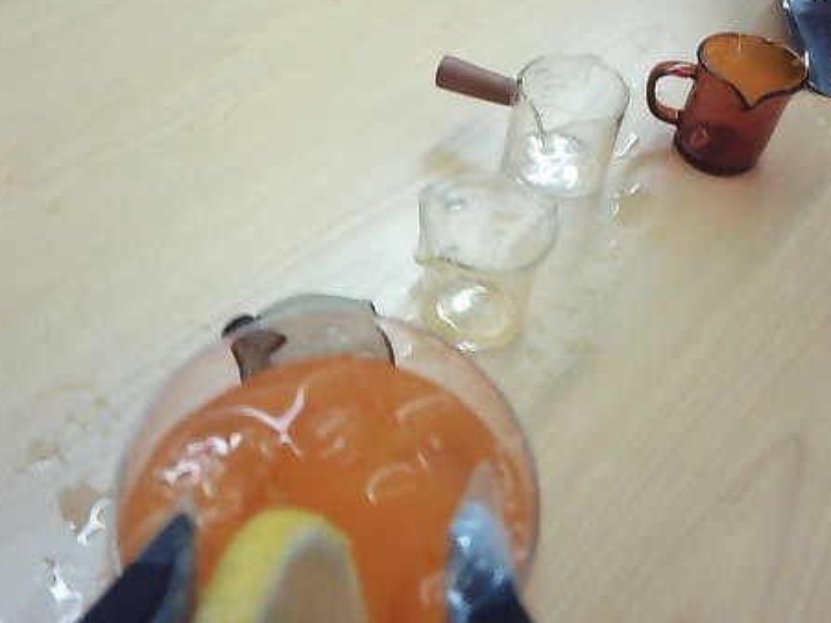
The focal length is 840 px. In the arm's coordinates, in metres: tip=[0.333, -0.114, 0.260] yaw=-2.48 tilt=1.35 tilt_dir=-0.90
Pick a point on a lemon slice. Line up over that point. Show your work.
Lemon slice: pixel (281, 594)
Going straight down, the gripper lands at: (323, 571)
Error right in the image ≈ -0.005 m
Error up in the image ≈ -0.003 m
Image right, in the arm's axes = (cos(yaw), sin(yaw)) = (cos(-2.48), sin(-2.48)) = (-0.789, -0.614)
Image up, in the arm's axes = (-sin(yaw), cos(yaw)) = (0.614, -0.789)
Move = error right × image right + error up × image up = -0.005 × (-0.789, -0.614) + (-0.003) × (0.614, -0.789) = (0.002, 0.005) m
Target = tip + move = (0.333, -0.114) + (0.002, 0.005) = (0.335, -0.109) m
Distance to move = √(0.002² + 0.005²) = 0.005 m
Lined up before moving (within 0.02 m)? 0.005 < 0.02, so yes
